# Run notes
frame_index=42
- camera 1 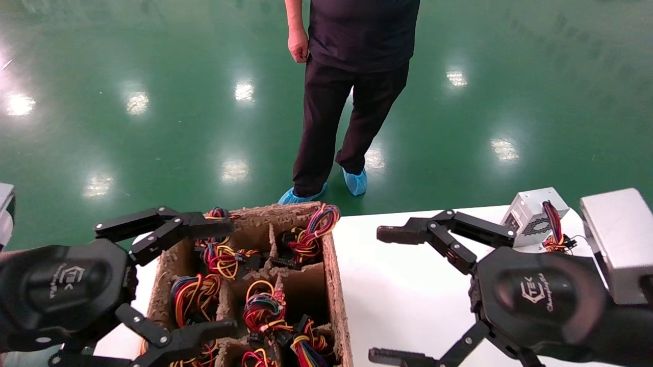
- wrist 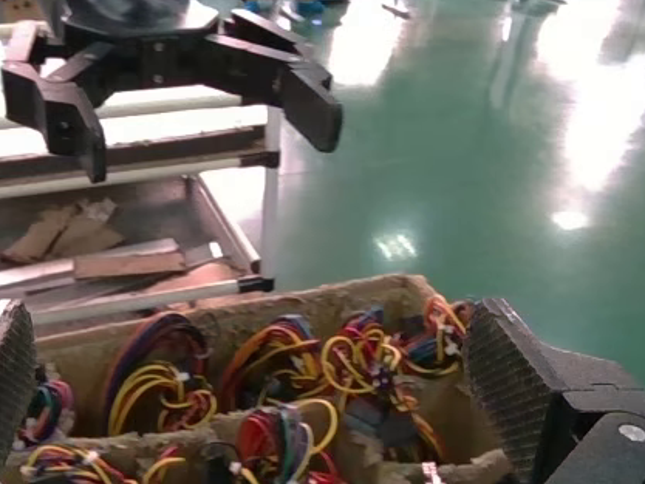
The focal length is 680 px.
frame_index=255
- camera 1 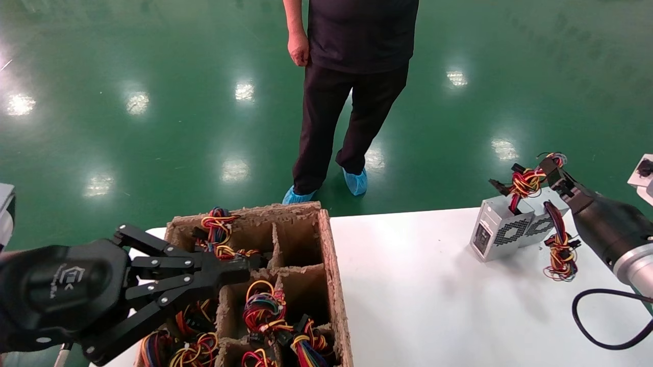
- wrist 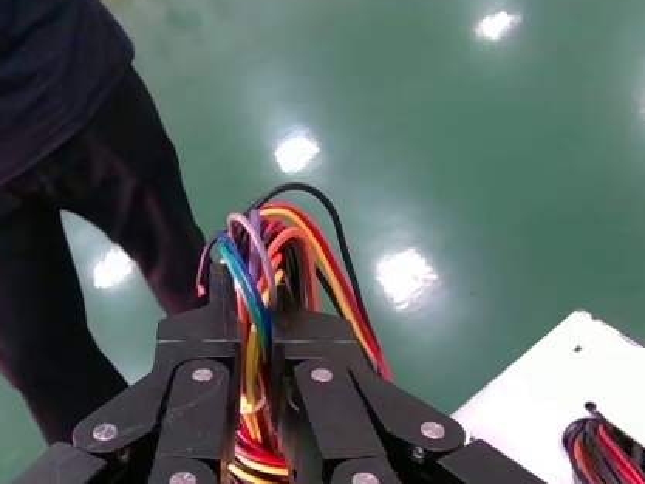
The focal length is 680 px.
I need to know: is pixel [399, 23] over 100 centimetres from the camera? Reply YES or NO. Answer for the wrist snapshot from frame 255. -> YES
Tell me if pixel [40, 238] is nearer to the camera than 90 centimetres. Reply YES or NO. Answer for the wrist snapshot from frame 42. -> NO
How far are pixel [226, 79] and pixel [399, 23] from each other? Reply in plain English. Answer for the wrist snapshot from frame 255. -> A straight line from pixel [226, 79] to pixel [399, 23] would be 66 centimetres long.
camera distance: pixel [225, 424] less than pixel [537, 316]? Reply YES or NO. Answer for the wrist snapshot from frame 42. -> YES
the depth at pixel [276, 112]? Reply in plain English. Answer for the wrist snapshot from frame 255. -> The distance between the lens and pixel [276, 112] is 229 centimetres.
